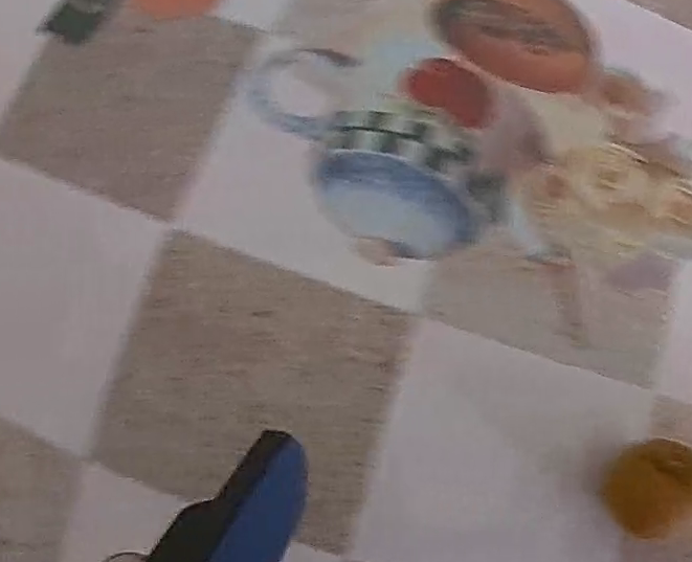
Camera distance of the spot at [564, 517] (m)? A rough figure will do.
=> 0.15 m.
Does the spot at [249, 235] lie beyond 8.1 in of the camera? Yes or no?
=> No.
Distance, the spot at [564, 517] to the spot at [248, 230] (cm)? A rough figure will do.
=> 11 cm.
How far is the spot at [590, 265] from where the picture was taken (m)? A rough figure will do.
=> 0.16 m.
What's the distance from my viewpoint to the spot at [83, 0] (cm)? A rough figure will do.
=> 18 cm.
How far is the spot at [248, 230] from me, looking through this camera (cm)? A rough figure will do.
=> 16 cm.
